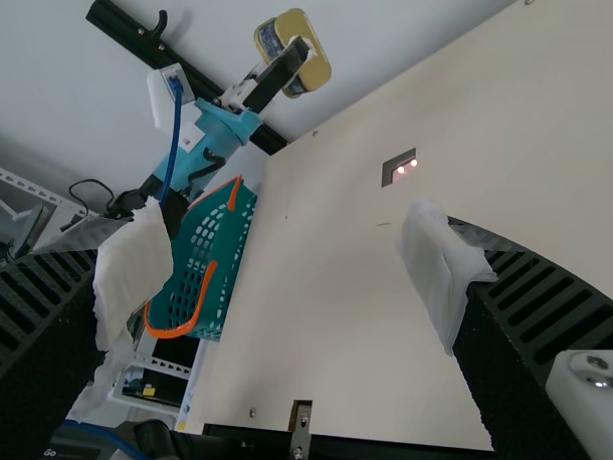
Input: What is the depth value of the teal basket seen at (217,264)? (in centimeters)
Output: 79.6 centimeters
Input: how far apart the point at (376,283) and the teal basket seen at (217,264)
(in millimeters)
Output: 381 millimeters
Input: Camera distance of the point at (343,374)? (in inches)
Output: 19.8 inches
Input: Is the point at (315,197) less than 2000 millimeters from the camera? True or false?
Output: true
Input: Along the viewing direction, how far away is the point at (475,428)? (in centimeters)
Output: 36.0 centimeters
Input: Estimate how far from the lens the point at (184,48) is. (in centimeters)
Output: 80.3 centimeters
